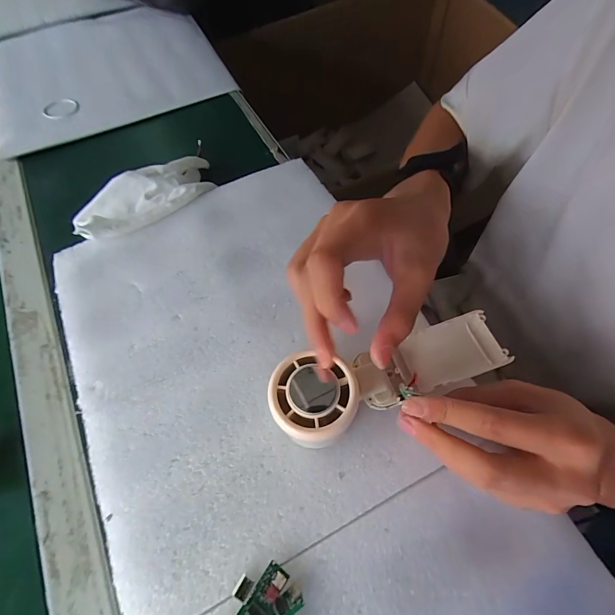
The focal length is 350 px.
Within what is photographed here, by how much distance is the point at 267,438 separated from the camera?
0.824ft

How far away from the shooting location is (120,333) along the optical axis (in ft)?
0.970

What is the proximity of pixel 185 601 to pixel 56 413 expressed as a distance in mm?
186

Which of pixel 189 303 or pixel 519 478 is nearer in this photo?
pixel 519 478

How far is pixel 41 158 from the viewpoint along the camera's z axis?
44.5 centimetres

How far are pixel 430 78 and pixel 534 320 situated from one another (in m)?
0.907

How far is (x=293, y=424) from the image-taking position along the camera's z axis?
20.4cm

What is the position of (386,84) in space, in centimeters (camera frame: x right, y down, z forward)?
(21.9, -62.4, 97.1)

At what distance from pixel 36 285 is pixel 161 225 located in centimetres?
14.0

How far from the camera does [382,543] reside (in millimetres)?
220

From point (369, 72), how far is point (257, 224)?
0.821 m

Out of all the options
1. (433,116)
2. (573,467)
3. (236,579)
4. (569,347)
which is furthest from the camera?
(433,116)

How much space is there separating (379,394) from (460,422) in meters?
0.052

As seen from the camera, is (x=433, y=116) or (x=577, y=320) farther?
(x=433, y=116)

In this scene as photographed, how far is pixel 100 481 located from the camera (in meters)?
0.241

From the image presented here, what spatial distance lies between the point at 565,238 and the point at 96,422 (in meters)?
0.387

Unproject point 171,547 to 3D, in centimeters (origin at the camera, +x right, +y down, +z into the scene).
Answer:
(-8.7, 15.3, 22.1)

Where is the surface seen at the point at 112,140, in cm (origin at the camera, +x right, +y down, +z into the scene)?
(-26.0, -22.2, 46.4)

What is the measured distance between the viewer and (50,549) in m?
0.251

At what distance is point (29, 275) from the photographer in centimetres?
35.8

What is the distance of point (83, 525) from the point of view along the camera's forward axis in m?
0.258

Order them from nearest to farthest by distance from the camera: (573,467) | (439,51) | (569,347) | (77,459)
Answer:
(573,467), (77,459), (569,347), (439,51)

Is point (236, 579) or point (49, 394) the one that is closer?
point (236, 579)
